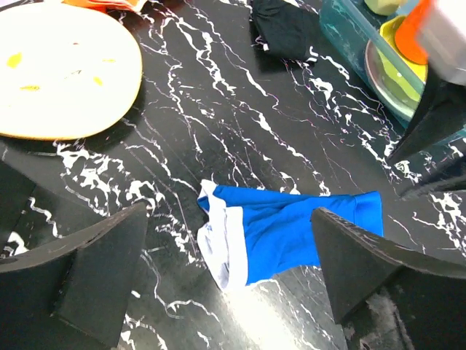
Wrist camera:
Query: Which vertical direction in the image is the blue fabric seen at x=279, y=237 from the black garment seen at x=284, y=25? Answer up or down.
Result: down
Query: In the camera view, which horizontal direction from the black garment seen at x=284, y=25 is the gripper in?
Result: left
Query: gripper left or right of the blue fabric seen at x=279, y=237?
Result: left
